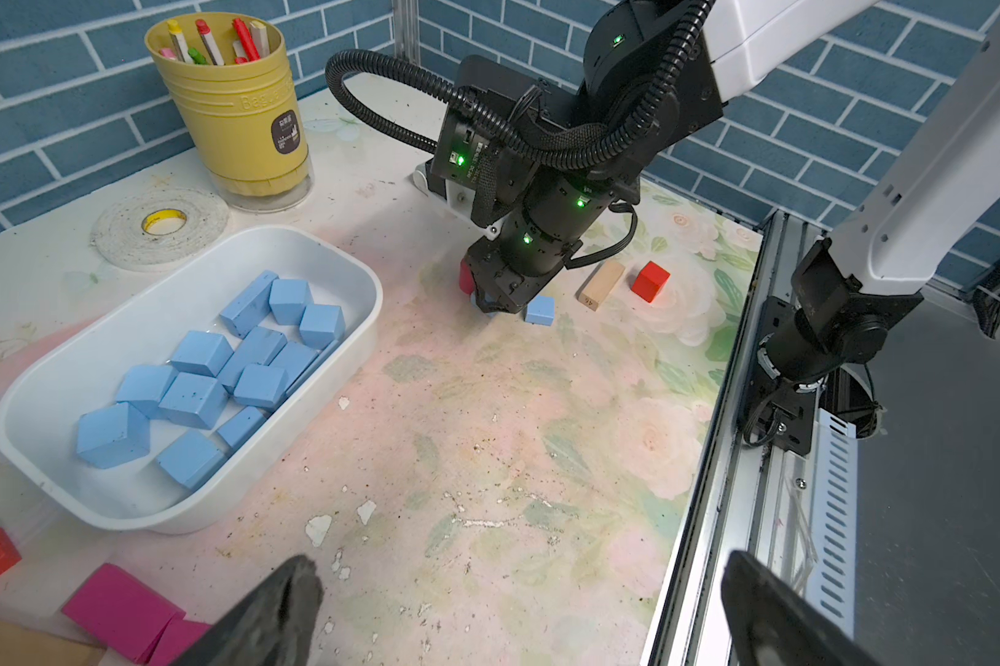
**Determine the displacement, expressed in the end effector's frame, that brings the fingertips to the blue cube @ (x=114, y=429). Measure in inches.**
Move 11.4 inches to the left, 4.3 inches down and 6.7 inches forward.

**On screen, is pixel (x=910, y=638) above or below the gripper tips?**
In the image, pixel (x=910, y=638) is below the gripper tips.

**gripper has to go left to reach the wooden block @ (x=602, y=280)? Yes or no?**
No.

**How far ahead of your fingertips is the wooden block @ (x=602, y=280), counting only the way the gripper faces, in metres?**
0.404 metres.

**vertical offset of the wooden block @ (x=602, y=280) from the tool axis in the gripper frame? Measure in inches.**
Go 3.7 inches down.

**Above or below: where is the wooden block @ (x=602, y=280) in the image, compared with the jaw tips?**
In the image, the wooden block @ (x=602, y=280) is above the jaw tips.

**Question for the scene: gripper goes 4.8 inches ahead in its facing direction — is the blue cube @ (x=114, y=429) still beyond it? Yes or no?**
Yes.

